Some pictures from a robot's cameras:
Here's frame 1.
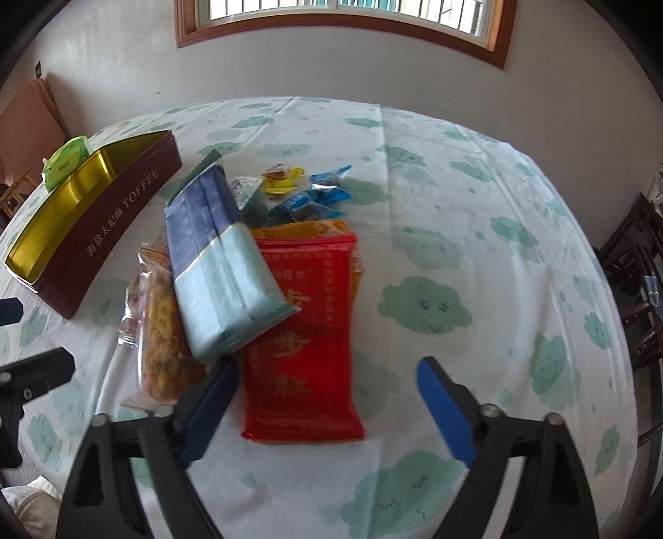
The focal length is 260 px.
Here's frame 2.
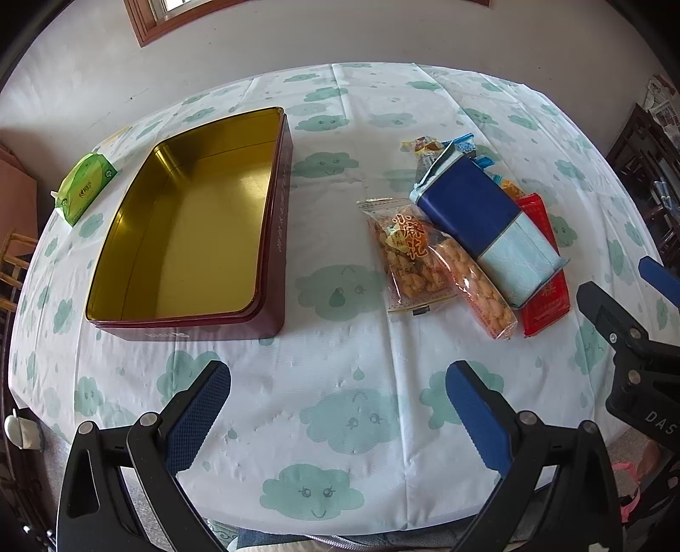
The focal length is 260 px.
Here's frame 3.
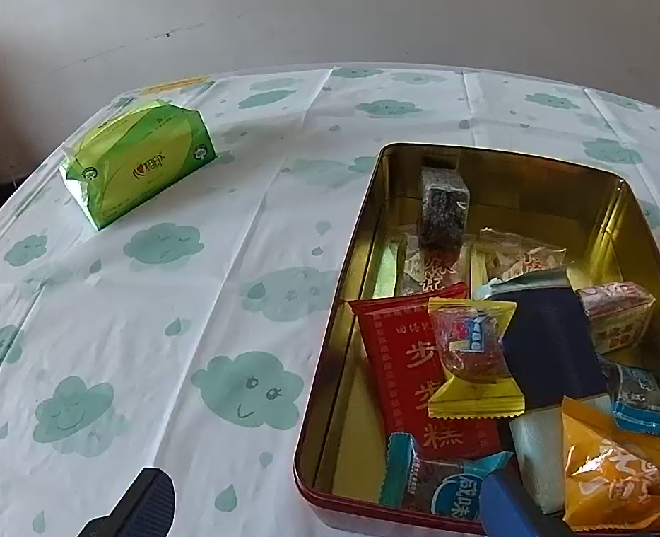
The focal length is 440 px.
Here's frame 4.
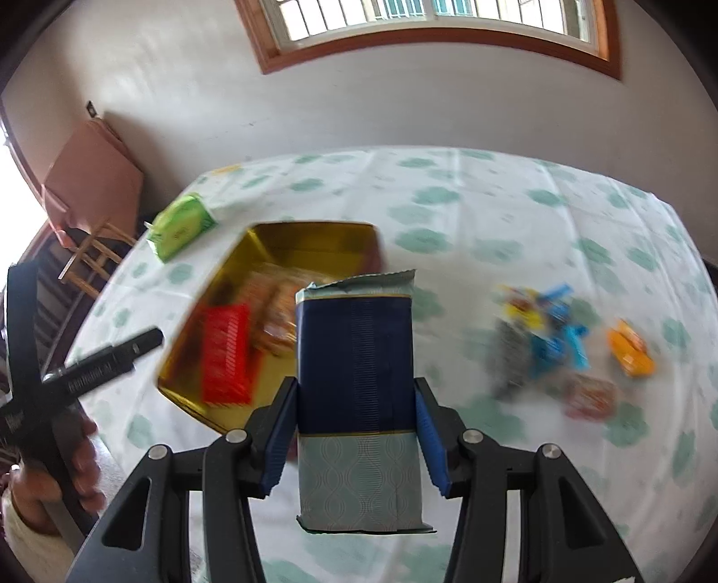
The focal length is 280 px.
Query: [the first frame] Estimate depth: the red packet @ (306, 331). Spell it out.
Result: Eleven centimetres
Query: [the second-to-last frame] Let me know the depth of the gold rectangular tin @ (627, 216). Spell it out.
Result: Twenty-four centimetres
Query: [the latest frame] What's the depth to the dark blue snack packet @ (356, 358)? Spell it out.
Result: Eleven centimetres
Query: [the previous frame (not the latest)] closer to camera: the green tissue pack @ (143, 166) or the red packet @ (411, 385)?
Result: The red packet
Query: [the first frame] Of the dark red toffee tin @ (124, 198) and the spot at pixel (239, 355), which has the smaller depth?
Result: The spot at pixel (239, 355)
